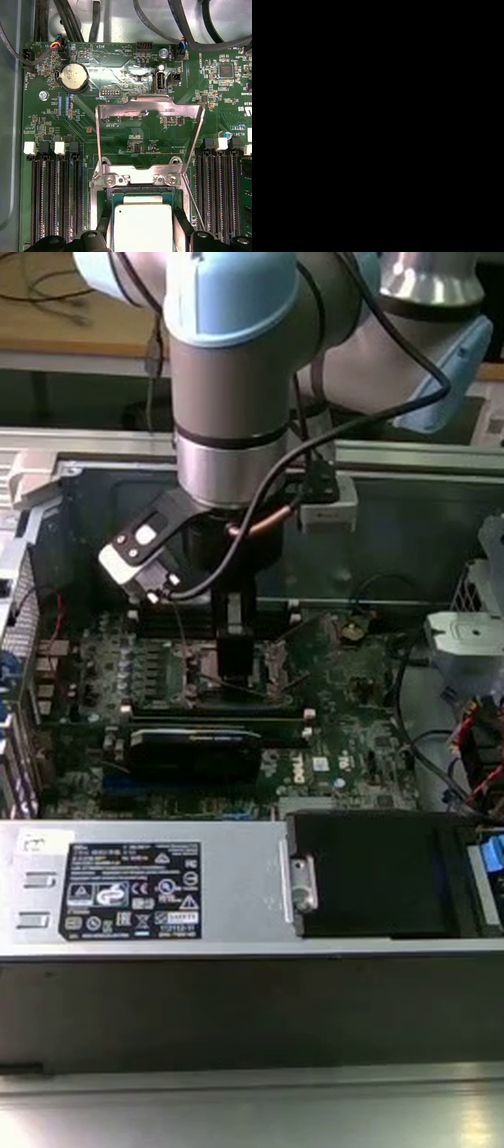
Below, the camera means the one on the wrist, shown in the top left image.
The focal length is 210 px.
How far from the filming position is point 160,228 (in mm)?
141

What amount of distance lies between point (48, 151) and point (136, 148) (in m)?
0.065

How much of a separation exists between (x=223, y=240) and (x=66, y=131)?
0.479 feet

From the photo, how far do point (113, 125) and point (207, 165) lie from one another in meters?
0.079

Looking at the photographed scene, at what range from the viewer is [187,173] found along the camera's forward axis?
0.528 feet

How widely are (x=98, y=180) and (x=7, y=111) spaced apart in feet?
0.264

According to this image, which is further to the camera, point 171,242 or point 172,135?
point 172,135

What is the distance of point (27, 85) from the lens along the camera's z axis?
0.161 metres

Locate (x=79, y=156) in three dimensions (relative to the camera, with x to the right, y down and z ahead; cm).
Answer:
(-3.5, 2.3, 15.7)

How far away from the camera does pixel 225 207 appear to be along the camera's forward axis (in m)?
0.157

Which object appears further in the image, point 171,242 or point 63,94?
point 63,94

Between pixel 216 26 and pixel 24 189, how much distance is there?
212 millimetres

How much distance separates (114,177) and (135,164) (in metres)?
0.020

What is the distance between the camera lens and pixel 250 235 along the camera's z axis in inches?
5.73

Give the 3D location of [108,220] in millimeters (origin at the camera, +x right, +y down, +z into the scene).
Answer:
(-11, 60, 130)

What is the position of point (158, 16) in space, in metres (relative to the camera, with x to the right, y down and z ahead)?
(0.029, -0.098, 0.186)

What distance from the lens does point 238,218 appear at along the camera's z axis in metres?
0.156

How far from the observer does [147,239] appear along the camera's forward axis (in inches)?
5.53

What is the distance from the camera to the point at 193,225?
0.157 meters

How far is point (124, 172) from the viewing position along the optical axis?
15.2cm
